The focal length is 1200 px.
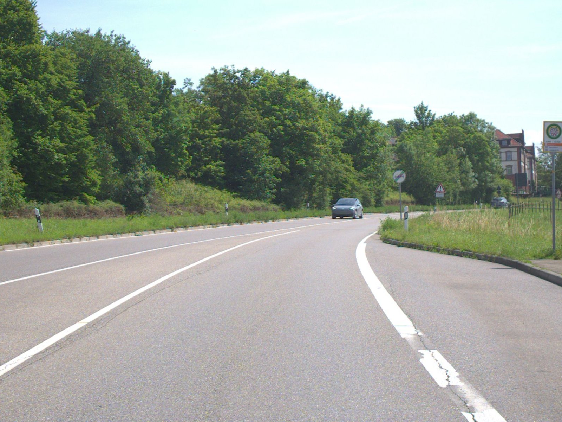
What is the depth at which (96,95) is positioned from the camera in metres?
65.6

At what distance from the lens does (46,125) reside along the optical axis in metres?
60.8

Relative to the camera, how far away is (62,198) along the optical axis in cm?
6249

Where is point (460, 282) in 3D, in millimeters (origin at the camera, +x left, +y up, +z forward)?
(-3298, -1294, 22144)

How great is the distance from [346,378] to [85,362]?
2574mm

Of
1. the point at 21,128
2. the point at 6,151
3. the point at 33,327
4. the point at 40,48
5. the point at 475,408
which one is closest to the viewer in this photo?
the point at 475,408

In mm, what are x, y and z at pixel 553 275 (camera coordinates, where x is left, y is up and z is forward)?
(-5060, -1184, 22482)

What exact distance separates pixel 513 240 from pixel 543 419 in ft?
73.9

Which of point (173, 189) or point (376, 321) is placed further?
point (173, 189)

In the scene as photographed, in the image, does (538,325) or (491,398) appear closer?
(491,398)

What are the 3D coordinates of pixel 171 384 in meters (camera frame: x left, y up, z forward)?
(0.90, -1.42, 9.94)

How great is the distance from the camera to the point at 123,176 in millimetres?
70357

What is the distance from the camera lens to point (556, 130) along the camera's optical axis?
86.9 feet

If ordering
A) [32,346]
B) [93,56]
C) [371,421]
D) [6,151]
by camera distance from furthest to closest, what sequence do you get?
[93,56]
[6,151]
[32,346]
[371,421]

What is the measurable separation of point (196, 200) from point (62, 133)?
61.2ft

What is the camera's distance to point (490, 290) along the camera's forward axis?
20.1 meters

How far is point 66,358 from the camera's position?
1140 cm

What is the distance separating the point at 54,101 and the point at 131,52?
722 cm

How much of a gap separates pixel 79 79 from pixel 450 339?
51.2 m

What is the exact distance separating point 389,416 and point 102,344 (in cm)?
473

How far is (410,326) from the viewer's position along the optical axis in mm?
14415

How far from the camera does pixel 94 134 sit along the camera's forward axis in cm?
6292
